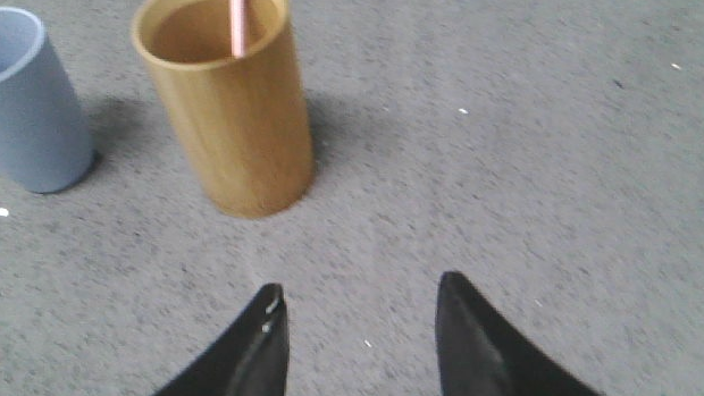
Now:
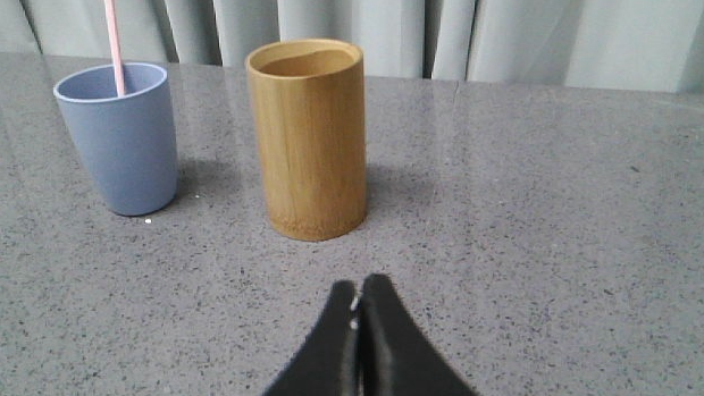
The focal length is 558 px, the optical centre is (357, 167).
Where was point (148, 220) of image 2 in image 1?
[66, 198]
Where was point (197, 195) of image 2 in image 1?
[119, 155]
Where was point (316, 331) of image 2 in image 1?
on the gripper
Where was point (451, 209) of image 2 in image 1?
[414, 160]
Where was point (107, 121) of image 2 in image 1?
out of view
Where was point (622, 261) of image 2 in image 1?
[599, 224]
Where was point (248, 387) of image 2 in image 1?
out of view
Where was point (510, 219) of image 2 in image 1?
[480, 171]
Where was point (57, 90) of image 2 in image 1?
out of view
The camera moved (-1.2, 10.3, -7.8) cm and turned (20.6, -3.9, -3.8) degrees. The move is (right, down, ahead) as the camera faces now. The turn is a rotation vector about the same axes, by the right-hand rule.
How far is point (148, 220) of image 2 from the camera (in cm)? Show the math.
In image 1: (66, 198)
Lens distortion: small
Without the rotation = (66, 198) rotated by (-20.6, 3.9, 3.8) degrees = (83, 388)
Shift in y = 388 − 220 = 168 px
Pixels from centre = 388 − 167 = 221 px
Depth = (focal length × move down − pixels from centre × move ahead) / shift = (558 × 10.3 − 221 × (-7.8)) / 168 = (5747.4 − (-1723.8)) / 168 = 7471.2 / 168 = 44.5 cm
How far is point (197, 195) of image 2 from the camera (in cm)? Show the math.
In image 1: (119, 155)
Lens distortion: small
Without the rotation = (119, 155) rotated by (-20.6, 3.9, 3.8) degrees = (146, 345)
Shift in y = 345 − 195 = 150 px
Pixels from centre = 345 − 167 = 178 px
Depth = (focal length × move down − pixels from centre × move ahead) / shift = (558 × 10.3 − 178 × (-7.8)) / 150 = (5747.4 − (-1388.4)) / 150 = 7135.8 / 150 = 47.6 cm
